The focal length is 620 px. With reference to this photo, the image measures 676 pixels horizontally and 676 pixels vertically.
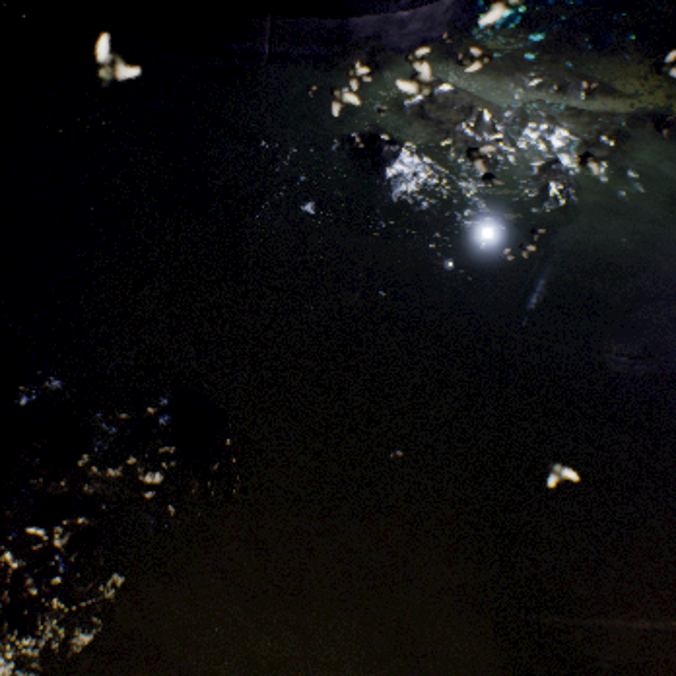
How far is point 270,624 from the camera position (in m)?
2.43

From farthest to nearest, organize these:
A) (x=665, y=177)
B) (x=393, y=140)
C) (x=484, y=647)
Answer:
1. (x=665, y=177)
2. (x=393, y=140)
3. (x=484, y=647)

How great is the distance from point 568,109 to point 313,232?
7.64 ft

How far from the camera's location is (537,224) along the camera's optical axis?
413 centimetres

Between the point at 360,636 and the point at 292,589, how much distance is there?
277mm

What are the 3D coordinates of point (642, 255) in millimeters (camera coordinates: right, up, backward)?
(1732, 532, -3844)

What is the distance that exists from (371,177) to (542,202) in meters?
1.07

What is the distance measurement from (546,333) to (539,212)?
97 cm

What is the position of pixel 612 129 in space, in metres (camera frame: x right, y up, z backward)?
(1.94, 1.54, -4.54)

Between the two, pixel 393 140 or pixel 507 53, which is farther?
pixel 507 53

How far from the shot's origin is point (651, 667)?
2468 millimetres

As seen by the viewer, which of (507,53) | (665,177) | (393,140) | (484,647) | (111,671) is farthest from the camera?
(507,53)

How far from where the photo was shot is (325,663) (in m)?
2.40

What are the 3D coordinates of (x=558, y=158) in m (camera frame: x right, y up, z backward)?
(1.46, 1.25, -4.27)

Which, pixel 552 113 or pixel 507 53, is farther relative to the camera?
pixel 507 53

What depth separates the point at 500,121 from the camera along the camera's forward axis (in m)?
4.39

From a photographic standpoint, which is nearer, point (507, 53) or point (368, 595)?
point (368, 595)

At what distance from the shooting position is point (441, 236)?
3862 millimetres

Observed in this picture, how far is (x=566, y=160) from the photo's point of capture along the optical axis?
14.2 ft

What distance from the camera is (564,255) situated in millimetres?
3779

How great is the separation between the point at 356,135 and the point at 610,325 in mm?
1899

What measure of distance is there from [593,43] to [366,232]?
3.32 m

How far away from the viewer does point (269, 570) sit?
2.53 m
